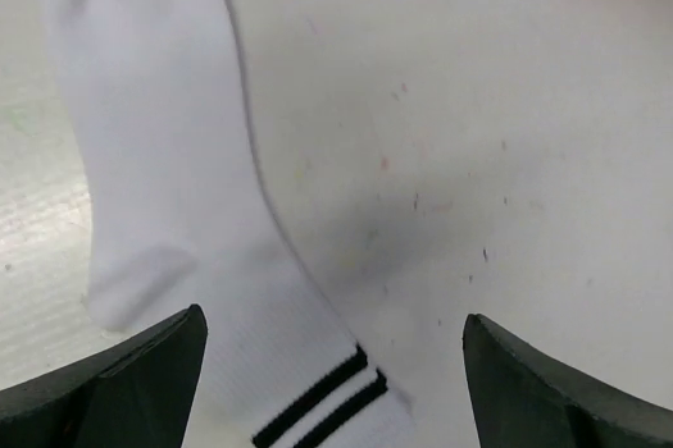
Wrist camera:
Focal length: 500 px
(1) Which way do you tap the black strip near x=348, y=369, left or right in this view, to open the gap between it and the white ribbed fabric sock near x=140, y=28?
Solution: right
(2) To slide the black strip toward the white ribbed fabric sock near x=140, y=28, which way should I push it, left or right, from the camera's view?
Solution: left
